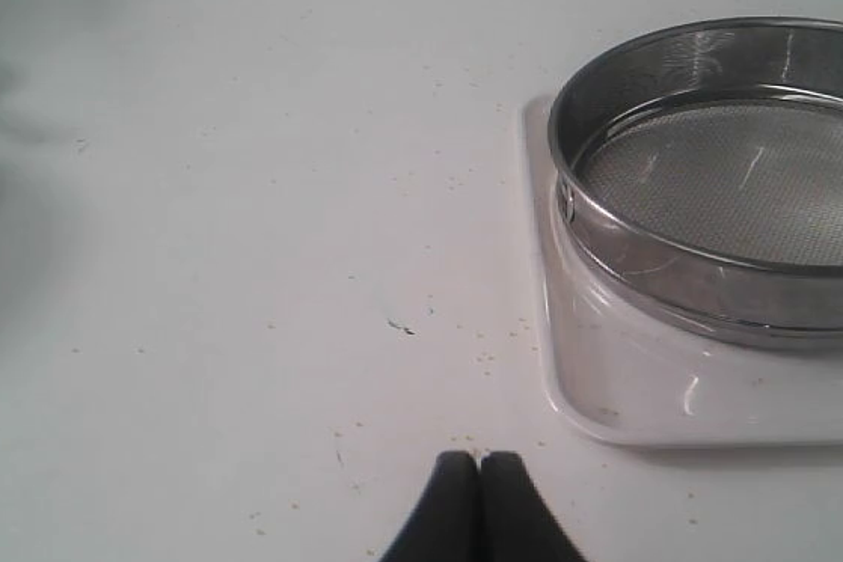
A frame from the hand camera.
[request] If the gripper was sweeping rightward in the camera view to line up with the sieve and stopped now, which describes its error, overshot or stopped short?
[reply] Stopped short.
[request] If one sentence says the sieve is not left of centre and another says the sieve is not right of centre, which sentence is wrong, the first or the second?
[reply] The second.
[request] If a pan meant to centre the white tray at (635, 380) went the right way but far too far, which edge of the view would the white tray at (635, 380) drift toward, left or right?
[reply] Left.
